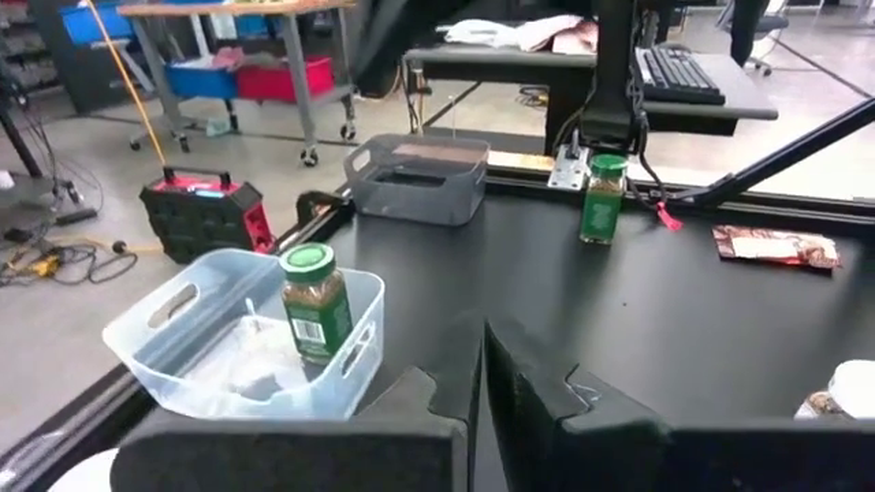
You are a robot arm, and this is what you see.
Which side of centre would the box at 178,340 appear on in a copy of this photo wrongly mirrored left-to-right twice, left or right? left
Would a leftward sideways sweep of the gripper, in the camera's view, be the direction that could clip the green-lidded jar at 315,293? yes
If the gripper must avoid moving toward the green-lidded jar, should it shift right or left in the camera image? right
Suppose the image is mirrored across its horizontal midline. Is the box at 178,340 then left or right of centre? left
